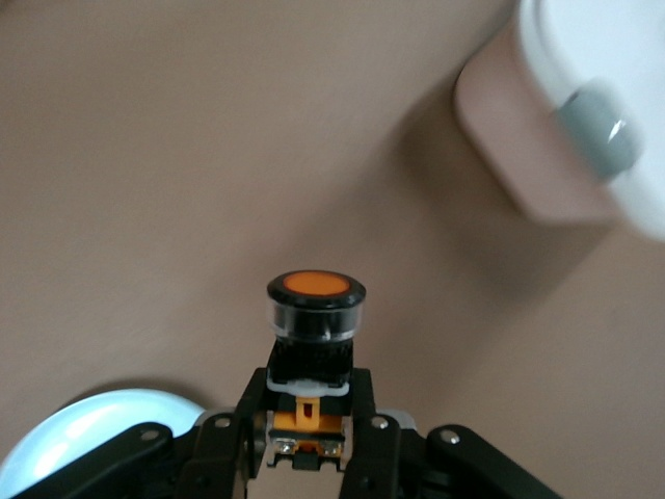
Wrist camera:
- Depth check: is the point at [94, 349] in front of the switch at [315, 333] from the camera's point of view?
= No.
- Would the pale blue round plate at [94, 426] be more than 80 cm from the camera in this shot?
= No.
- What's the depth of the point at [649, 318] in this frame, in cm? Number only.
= 48.2
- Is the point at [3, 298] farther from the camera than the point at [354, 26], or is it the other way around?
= point at [354, 26]
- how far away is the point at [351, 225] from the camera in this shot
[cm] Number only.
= 39.3
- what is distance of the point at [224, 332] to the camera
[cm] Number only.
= 36.1
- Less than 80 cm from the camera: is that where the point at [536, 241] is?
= Yes.
